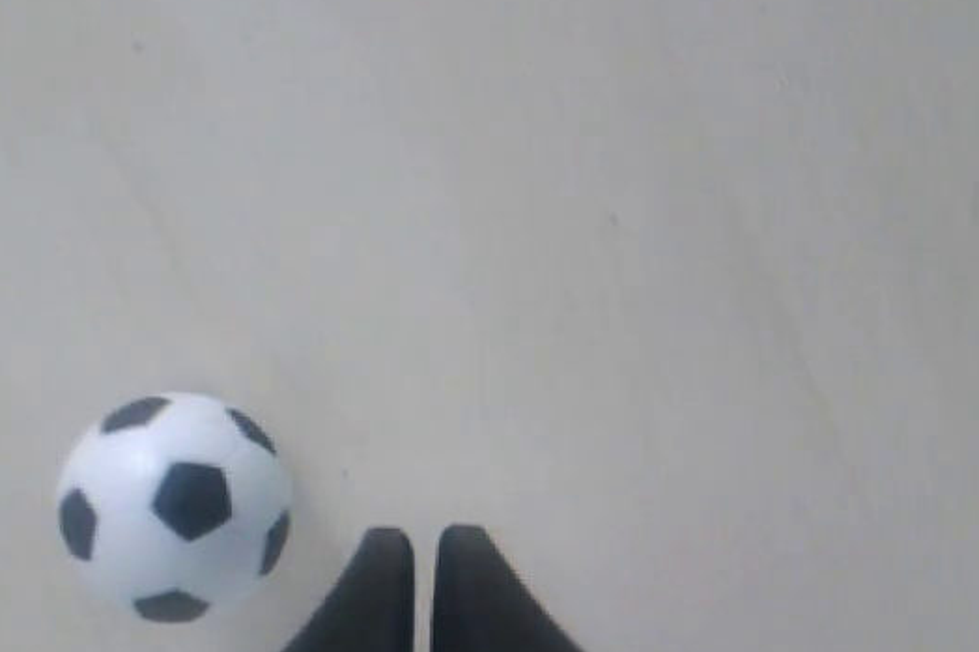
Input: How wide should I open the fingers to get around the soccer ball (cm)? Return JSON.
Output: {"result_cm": 3.2}
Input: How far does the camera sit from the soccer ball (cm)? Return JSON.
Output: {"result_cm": 12.7}
